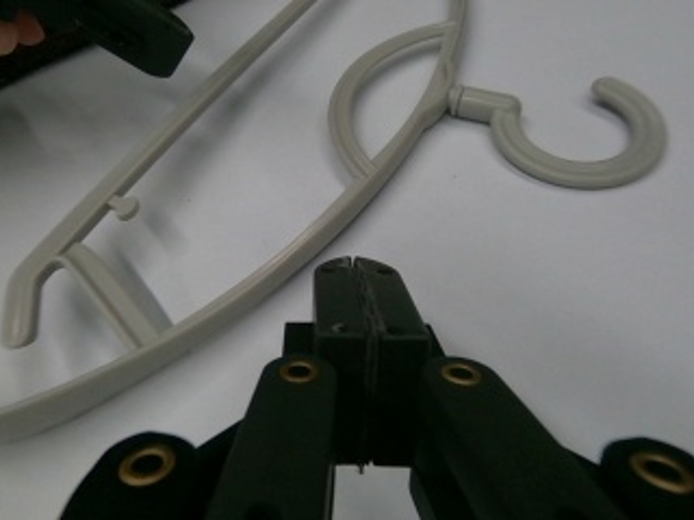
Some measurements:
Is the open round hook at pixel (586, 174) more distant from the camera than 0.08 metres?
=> yes
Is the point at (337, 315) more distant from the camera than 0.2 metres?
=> no
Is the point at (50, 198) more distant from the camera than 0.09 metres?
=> yes
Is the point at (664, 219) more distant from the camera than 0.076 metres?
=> yes
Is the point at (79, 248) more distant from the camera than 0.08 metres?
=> yes
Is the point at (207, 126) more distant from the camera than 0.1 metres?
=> yes
